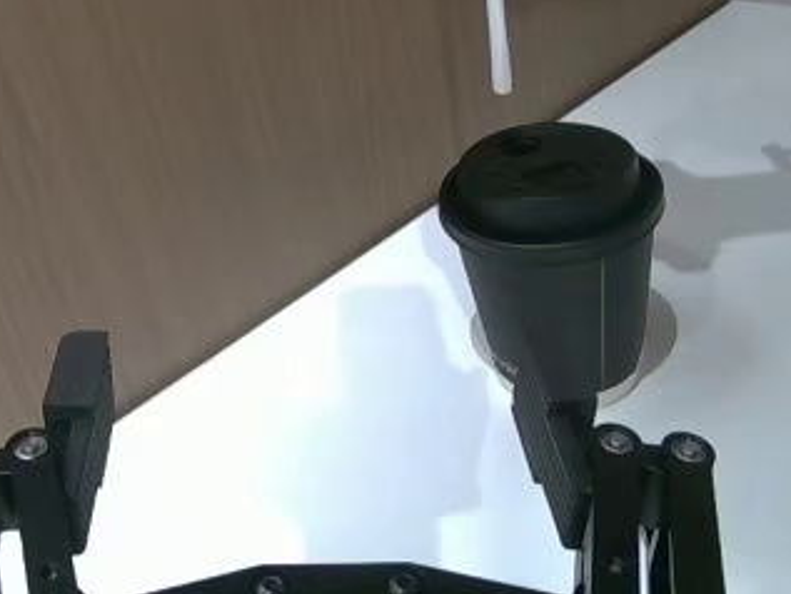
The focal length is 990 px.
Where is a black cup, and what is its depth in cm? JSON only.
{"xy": [550, 208], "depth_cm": 37.3}
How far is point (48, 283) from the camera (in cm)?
44.8
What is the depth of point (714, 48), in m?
0.711
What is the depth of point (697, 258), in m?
0.500
